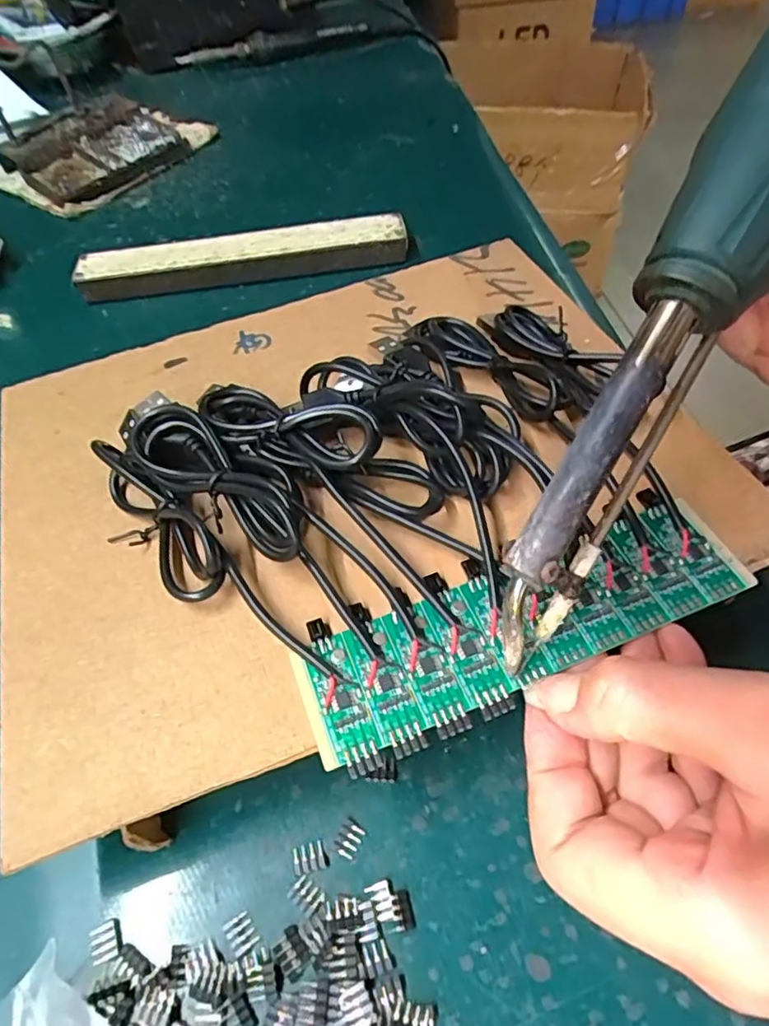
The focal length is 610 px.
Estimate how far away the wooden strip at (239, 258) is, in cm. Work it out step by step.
Endpoints: (72, 281), (408, 237)
Real size ≈ 20.6 cm
Size in the image = √((408 − 72)² + (281 − 237)²) = 339 px
Depth = focal length × real size / size in the image = 610 × 20.6 / 339 = 37.1 cm
